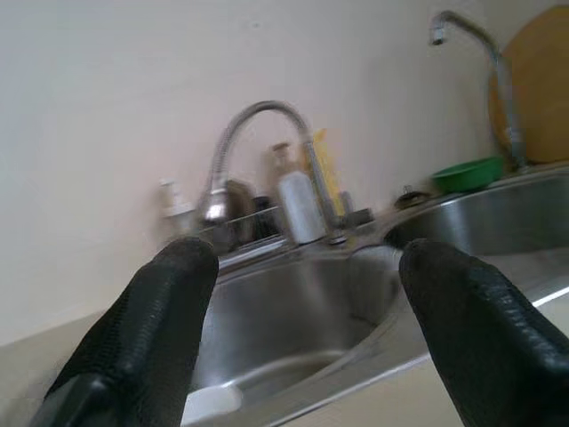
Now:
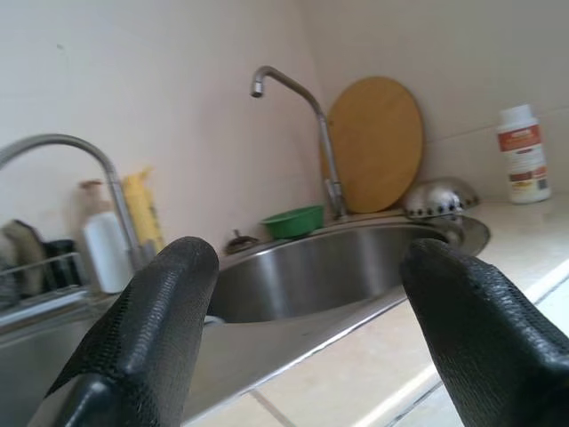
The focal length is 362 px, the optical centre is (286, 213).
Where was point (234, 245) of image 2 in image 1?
[405, 200]
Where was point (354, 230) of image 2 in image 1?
[549, 179]
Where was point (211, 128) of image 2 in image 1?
[377, 85]
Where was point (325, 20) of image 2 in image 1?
out of view
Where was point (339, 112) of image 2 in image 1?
[517, 52]
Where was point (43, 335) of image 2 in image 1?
[259, 275]
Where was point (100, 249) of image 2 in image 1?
[293, 203]
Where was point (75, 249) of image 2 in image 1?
[273, 204]
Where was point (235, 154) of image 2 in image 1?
[401, 110]
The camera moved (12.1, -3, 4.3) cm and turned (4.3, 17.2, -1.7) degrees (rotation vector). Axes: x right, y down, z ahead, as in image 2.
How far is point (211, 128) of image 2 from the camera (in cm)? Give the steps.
Match in image 1: (377, 85)
Lens distortion: small
Corrected for the turn = (377, 85) rotated by (-4.3, -17.2, 1.7) degrees = (269, 119)
Parallax in x = 269 - 211 = 58 px
Pixels from centre = 269 - 286 = -17 px
Depth = (focal length * move right - pixels from centre * move ahead) / parallax = (362 * 12.1 - (-17) * 4.3) / 58 = (4380.2 - (-73.1)) / 58 = 4453.3 / 58 = 76.8 cm
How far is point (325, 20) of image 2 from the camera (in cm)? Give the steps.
Match in image 1: out of view, so can't triangulate
Depth by eye ~ 82.7 cm
